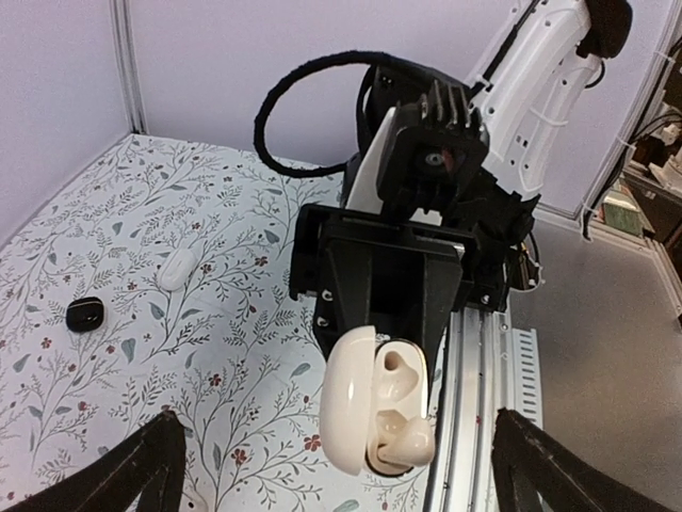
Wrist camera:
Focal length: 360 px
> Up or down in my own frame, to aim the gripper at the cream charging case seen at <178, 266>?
down
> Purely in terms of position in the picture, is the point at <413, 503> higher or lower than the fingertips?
lower
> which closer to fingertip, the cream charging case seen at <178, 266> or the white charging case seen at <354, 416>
white charging case
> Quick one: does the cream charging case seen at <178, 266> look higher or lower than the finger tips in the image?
higher
